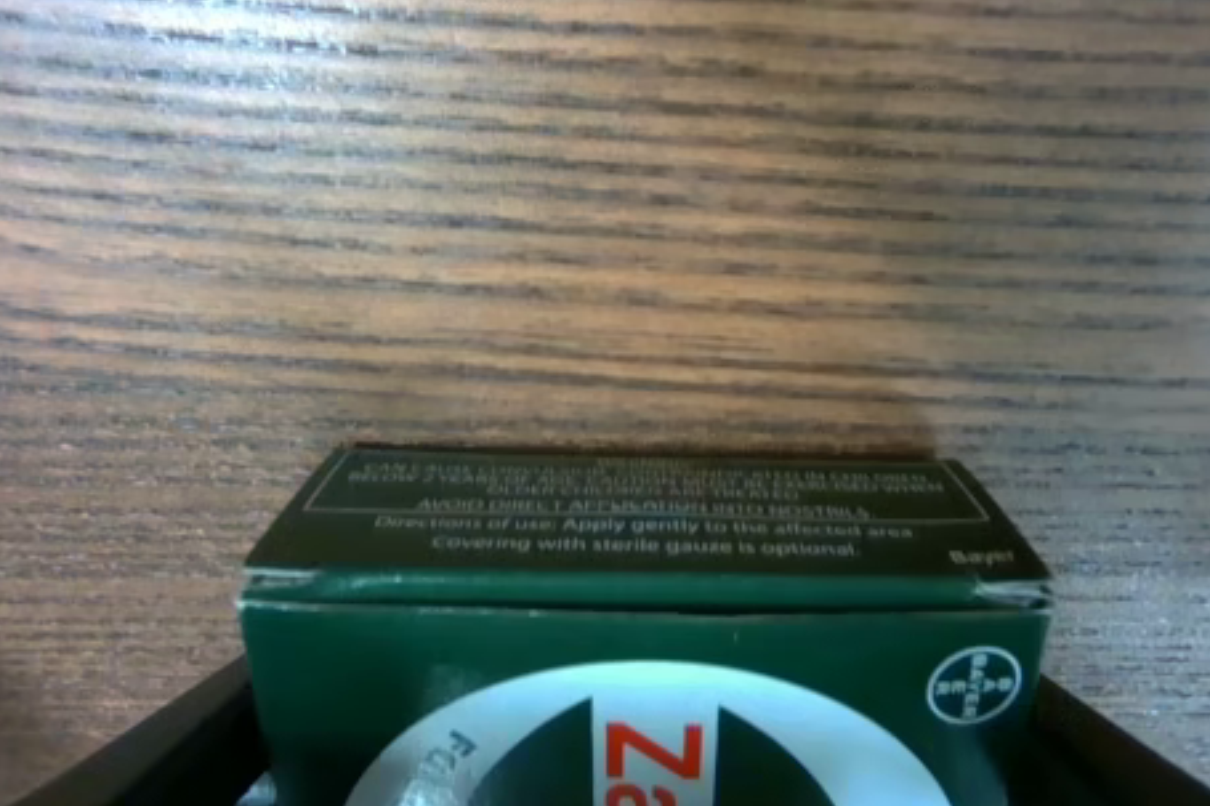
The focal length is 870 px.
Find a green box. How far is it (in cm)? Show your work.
Location: (591, 647)
Edge pixels: (245, 642), (1041, 642)
Apparent span = 1041 - 245 = 796 px
Real span ≈ 6.2 cm
Depth = focal length · real span / apparent span = 870 · 6.2 / 796 = 6.8 cm
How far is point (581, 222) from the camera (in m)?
0.081
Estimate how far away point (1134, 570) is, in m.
0.093
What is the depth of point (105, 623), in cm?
9.7
